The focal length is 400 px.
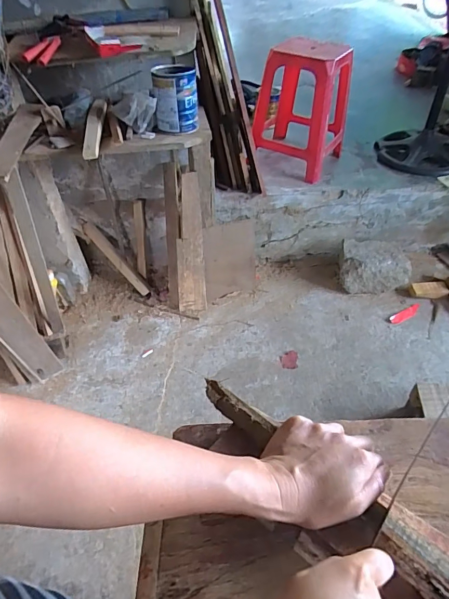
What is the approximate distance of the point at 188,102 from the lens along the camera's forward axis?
1.139 meters

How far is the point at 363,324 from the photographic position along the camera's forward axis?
1.636 metres

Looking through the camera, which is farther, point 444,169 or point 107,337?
point 444,169

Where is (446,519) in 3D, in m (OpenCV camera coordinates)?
(0.215, 0.212, 0.386)

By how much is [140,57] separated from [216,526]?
1.173 meters

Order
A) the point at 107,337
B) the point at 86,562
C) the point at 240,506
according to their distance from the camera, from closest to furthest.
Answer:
the point at 240,506 < the point at 86,562 < the point at 107,337

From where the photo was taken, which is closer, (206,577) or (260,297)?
(206,577)

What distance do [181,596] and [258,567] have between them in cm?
7.2

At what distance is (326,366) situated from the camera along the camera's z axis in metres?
1.499

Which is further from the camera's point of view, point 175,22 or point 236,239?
point 236,239

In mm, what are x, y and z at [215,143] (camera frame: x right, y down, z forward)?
(-32, -575, 1473)

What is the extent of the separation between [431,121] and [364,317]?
3.241ft

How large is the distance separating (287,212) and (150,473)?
155.8cm

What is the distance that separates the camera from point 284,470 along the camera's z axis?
1.107 ft

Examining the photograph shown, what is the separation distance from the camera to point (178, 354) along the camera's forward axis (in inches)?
60.63

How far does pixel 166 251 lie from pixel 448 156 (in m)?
1.352

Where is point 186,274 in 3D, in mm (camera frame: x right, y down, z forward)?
(-152, -98, 1587)

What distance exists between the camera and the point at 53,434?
0.246 meters

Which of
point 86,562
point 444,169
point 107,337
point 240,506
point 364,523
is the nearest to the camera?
point 240,506

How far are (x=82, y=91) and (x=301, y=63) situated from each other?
2.775ft

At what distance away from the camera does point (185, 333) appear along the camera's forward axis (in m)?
1.606

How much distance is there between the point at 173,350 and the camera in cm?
155.2

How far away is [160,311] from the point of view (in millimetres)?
1677
